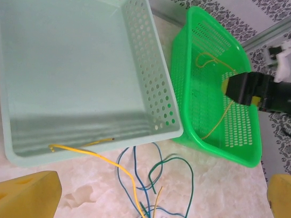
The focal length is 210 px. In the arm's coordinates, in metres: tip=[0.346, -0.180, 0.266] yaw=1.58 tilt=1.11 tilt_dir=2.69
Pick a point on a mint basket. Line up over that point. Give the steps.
Mint basket: at (76, 57)
Going straight down, the gripper lands at: (32, 201)
Error right in the picture: about 0.008 m
Error up in the picture: about 0.232 m
Picture right, in the arm's axes = (cos(yaw), sin(yaw)) = (cos(1.58), sin(1.58)) = (-0.009, 1.000)
Picture up, in the arm's axes = (-sin(yaw), cos(yaw)) = (-1.000, -0.009)
Move = error right * picture right + error up * picture up = 0.008 * (-0.009, 1.000) + 0.232 * (-1.000, -0.009) = (-0.232, 0.006) m
Target = tip + move = (0.346, -0.180) + (-0.232, 0.006) = (0.114, -0.174) m
Distance to move = sqrt((-0.232)^2 + 0.006^2) = 0.232 m
Lined up before the move (within 0.02 m)? 0.232 >= 0.02, so no
